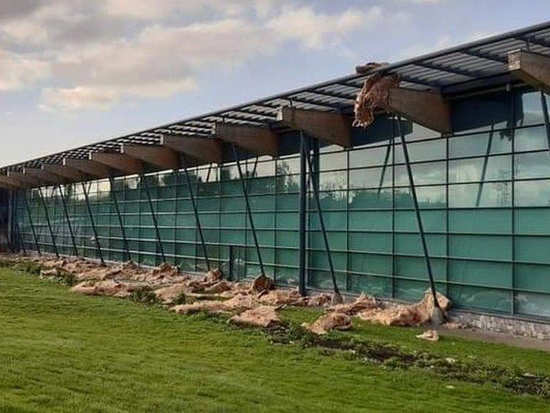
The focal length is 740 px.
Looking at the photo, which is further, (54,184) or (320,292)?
(54,184)

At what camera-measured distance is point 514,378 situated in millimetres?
14859

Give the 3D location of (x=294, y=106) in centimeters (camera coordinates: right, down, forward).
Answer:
(71, -369, 2740)

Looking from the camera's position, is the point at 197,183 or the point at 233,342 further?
the point at 197,183

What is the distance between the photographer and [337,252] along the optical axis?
29.5 m

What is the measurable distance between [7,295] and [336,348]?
509 inches

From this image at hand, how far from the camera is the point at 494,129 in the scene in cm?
2327

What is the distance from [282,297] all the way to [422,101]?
961cm

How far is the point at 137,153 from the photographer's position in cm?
3945

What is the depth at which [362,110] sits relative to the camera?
23.1 metres

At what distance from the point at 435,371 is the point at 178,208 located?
27981mm

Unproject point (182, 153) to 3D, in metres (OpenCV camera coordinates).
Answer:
(-4.90, -2.82, 39.17)

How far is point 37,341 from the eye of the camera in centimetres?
1488

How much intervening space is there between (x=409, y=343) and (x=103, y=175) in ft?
113

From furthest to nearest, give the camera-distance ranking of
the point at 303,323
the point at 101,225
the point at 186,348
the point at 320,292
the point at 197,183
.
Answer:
the point at 101,225, the point at 197,183, the point at 320,292, the point at 303,323, the point at 186,348

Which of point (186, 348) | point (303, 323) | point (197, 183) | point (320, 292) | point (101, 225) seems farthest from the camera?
point (101, 225)

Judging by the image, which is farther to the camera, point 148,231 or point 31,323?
point 148,231

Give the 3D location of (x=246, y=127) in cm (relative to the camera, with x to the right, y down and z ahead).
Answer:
(-123, -344, 3239)

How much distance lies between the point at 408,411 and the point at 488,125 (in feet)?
45.2

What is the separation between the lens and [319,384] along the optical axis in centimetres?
1365

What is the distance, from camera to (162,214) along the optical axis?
1707 inches

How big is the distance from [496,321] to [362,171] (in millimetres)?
8296

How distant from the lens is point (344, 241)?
95.8 feet
